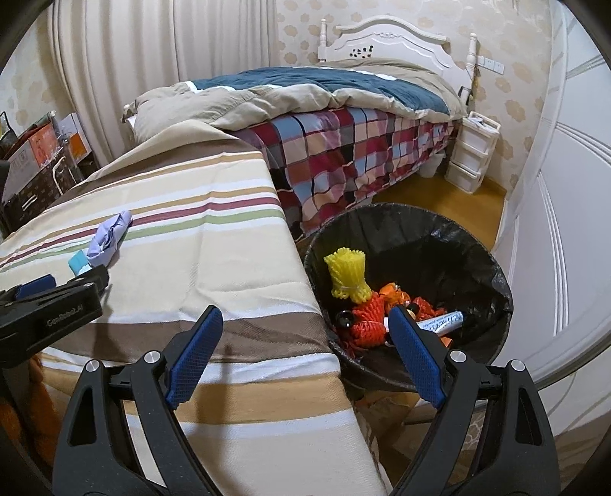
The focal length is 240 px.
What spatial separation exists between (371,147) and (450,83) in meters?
1.421

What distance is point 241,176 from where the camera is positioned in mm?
252

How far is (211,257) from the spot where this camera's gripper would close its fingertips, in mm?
87

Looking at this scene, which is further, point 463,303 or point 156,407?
point 463,303

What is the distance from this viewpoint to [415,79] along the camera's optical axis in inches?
45.41

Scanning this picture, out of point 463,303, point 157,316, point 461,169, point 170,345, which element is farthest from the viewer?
point 461,169

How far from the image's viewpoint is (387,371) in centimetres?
22.0

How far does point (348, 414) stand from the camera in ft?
0.317

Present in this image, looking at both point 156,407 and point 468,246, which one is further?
point 468,246

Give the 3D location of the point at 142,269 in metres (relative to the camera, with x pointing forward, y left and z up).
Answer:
(0.158, 0.134, -0.019)

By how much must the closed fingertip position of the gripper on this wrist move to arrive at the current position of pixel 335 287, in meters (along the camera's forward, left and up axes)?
(0.177, -0.037, -0.017)

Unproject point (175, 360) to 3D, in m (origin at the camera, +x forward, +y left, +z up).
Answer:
(0.069, 0.048, -0.042)

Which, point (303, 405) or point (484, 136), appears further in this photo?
point (484, 136)

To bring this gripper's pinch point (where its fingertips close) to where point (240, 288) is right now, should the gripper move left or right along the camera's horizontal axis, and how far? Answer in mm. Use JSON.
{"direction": "left", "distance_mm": 44}

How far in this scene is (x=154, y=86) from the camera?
1.243 metres

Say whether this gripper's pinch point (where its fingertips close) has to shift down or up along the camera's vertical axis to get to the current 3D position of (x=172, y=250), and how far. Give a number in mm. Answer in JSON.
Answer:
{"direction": "up", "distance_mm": 33}

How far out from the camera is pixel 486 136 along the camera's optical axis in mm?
1115

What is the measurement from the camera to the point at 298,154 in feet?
1.739

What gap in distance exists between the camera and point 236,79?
0.830 metres

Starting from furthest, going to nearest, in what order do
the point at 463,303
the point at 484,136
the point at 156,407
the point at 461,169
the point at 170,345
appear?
the point at 461,169, the point at 484,136, the point at 463,303, the point at 170,345, the point at 156,407

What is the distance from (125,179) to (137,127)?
368mm

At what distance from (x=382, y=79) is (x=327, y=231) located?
1338 mm

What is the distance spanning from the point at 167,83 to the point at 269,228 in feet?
6.611

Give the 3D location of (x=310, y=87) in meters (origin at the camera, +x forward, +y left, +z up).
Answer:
(0.482, -0.010, 0.387)

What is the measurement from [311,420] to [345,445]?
0.022 metres

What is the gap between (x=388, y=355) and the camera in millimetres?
264

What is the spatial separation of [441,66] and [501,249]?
4.977ft
